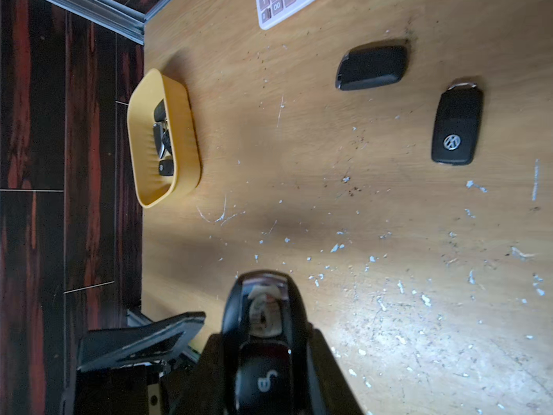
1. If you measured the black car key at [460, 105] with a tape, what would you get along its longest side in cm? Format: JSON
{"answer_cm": 7.0}
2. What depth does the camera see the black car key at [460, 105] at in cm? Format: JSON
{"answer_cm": 23.4}
